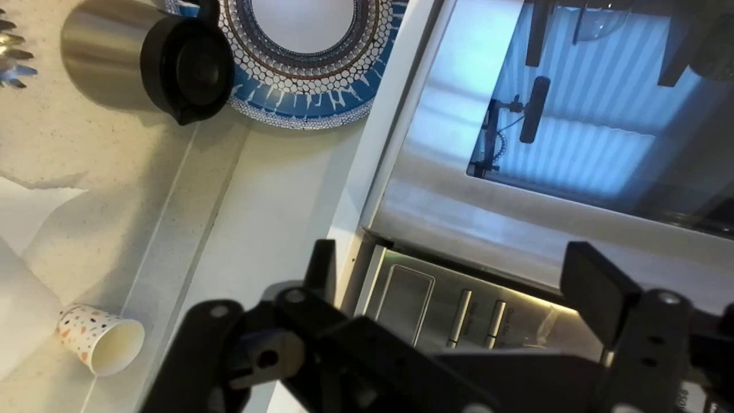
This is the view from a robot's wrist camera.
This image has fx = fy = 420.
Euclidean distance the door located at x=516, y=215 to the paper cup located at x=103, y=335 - 65 centimetres
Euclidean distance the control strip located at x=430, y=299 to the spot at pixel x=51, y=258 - 61 centimetres
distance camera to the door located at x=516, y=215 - 23 centimetres
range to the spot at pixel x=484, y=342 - 26 centimetres
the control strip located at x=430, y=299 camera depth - 27 centimetres
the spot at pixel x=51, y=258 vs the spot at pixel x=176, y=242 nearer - The spot at pixel x=51, y=258
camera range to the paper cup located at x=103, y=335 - 63 centimetres
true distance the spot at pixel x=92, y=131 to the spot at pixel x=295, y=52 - 33 centimetres
